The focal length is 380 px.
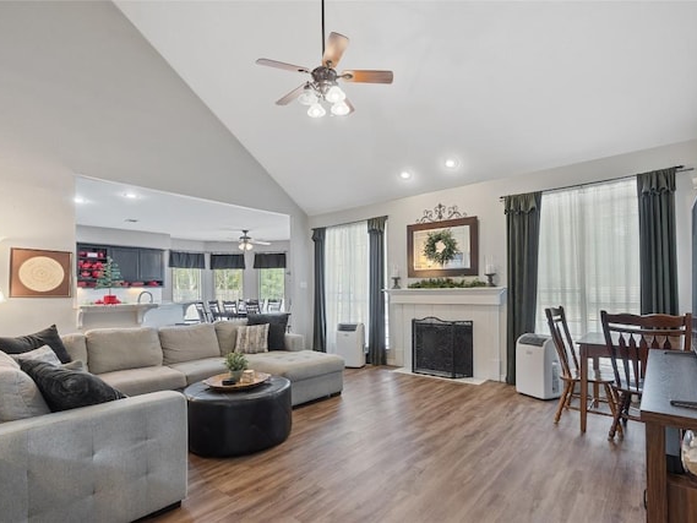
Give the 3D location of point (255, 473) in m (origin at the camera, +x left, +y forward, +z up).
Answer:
(0.64, 2.61, -1.45)

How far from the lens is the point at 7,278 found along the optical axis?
12.8ft

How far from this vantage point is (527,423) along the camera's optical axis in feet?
11.2

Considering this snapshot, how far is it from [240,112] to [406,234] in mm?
3005

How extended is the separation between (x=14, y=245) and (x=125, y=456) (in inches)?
125

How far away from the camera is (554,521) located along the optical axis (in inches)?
78.9

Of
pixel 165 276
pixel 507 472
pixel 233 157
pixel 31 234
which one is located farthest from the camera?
pixel 165 276

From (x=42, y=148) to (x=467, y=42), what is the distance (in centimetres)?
451

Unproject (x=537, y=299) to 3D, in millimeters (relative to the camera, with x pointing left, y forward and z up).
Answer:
(-2313, 4603, -466)

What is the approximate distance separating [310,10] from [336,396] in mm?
4130

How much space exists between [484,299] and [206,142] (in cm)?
445

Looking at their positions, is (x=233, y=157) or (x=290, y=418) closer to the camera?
(x=290, y=418)

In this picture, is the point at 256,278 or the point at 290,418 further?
the point at 256,278

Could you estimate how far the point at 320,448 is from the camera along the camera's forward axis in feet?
9.73

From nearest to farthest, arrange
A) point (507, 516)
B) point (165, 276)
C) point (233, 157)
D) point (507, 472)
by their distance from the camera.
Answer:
point (507, 516) < point (507, 472) < point (233, 157) < point (165, 276)

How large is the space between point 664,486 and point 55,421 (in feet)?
8.11

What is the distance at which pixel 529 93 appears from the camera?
385 cm

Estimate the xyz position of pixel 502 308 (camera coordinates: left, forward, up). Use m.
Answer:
(-2.01, 4.89, -0.61)

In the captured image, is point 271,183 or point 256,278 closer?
point 271,183

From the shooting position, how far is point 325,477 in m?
2.52

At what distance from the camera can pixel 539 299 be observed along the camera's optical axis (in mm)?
4610

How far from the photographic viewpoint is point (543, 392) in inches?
159

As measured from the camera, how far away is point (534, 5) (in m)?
3.12
